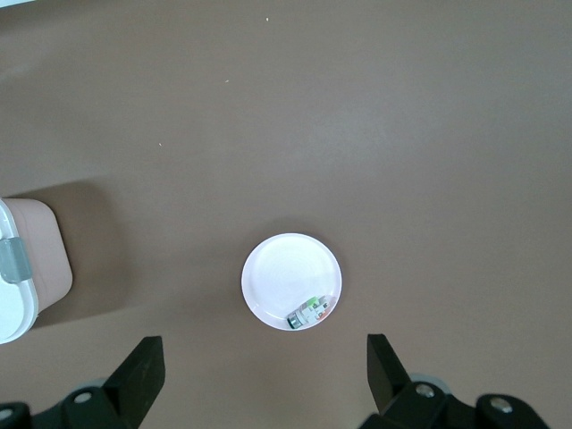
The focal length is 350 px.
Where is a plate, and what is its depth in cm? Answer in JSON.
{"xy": [290, 268], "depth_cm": 64.6}
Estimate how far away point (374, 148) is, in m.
0.62
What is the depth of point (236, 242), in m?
0.65
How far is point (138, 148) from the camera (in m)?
0.63
